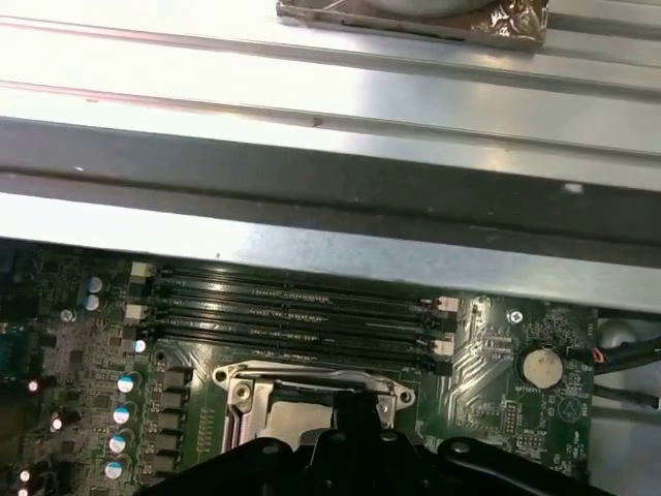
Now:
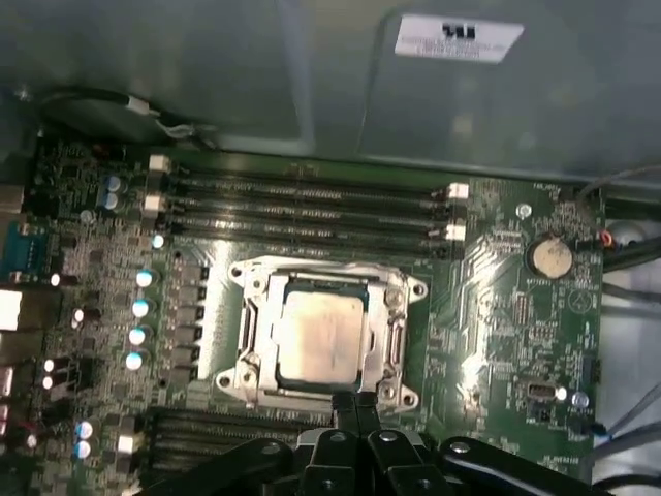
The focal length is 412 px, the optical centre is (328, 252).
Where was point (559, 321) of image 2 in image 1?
[548, 430]
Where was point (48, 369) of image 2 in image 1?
[23, 479]
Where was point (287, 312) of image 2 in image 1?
[272, 420]
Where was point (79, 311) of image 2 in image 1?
[57, 417]
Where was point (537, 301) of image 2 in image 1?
[526, 409]
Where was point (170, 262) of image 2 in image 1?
[153, 364]
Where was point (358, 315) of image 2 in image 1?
hidden
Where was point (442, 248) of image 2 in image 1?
[430, 358]
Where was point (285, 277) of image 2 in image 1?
[270, 385]
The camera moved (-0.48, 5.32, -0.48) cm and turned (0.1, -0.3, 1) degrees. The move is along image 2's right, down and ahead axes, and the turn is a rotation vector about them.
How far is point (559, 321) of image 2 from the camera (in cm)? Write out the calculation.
Match in image 1: (548, 430)
Lens distortion: small
Without the rotation = (548, 430) rotated by (-0.1, 0.3, -1) degrees = (554, 427)
Disparity in y = 427 − 321 = 106 px
Pixels from centre = 427 − 252 = 175 px
Depth = (focal length × move down − pixels from centre × move ahead) / disparity = (412 × 5.32 − 175 × (-0.48)) / 106 = (2191.84 − (-84)) / 106 = 2275.84 / 106 = 21.5 cm
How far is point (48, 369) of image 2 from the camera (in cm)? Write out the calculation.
Match in image 1: (23, 479)
Lens distortion: small
Without the rotation = (23, 479) rotated by (-0.1, 0.3, -1) degrees = (30, 484)
Disparity in y = 484 − 369 = 115 px
Pixels from centre = 484 − 252 = 232 px
Depth = (focal length × move down − pixels from centre × move ahead) / disparity = (412 × 5.32 − 232 × (-0.48)) / 115 = (2191.84 − (-111.36)) / 115 = 2303.2 / 115 = 20.0 cm
